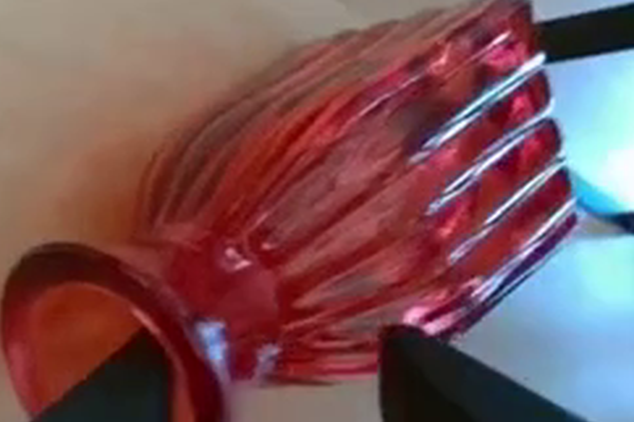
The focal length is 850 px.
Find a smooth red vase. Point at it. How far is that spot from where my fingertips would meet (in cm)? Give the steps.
Where the fingertips would meet: at (274, 359), depth ≈ 11.0 cm
Smooth red vase: at (354, 205), depth ≈ 12.6 cm
Ahead = object depth − fingertip depth = 12.6 − 11.0 = 1.6 cm
Right of the fingertips ≈ 1.4 cm
Down from the fingertips ≈ -2.0 cm
Distance = √(ahead² + right² + down²) = √(1.6² + 1.4² + (-2.0)²) = 2.9 cm
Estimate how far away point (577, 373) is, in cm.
31.9
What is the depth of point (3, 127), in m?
0.133
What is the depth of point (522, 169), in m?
0.147
